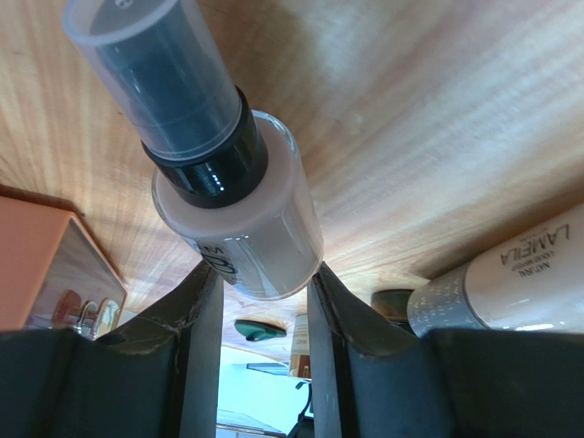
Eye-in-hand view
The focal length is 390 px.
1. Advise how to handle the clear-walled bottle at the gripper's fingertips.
Grip its body firmly but gently, since it is smooth and may be made of glass.
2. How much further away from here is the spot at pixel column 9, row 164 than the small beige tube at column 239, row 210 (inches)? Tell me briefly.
2.7 inches farther.
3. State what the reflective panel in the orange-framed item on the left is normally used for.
looking at your reflection
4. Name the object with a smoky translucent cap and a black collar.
a cosmetic bottle
